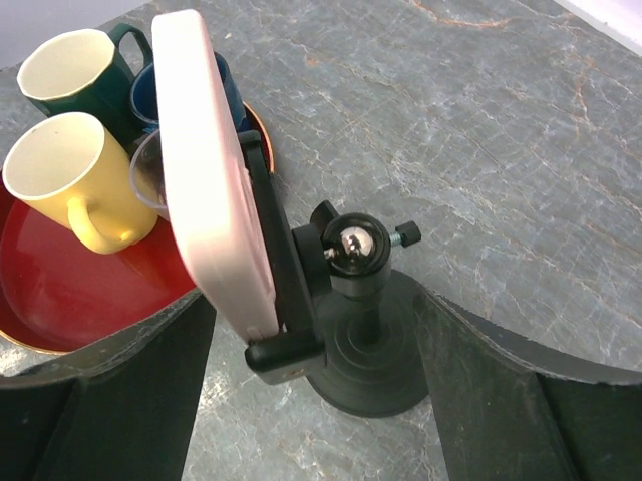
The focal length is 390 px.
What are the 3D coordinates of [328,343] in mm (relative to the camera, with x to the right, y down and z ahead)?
(7, 76, 291)

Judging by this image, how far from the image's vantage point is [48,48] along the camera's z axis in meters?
0.334

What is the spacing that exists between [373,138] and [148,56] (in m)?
0.235

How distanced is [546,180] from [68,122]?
39.8 cm

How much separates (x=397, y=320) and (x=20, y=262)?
364 mm

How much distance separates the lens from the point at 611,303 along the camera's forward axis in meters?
0.287

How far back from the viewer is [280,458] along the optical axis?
10.81 inches

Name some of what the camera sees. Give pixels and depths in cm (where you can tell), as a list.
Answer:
- green mug (75, 62): 33.6 cm
- blue mug (229, 92)

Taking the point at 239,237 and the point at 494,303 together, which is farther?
the point at 494,303

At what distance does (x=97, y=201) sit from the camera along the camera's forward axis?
0.291 metres

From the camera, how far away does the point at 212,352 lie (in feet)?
1.034

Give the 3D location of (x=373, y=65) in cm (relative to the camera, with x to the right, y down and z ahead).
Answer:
(6.0, -19.4, 43.0)

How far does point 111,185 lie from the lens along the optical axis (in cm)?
29.6

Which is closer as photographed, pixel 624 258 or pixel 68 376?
pixel 68 376

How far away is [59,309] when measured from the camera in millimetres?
349

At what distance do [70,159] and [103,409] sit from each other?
31.1cm

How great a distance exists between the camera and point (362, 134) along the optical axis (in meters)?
0.390
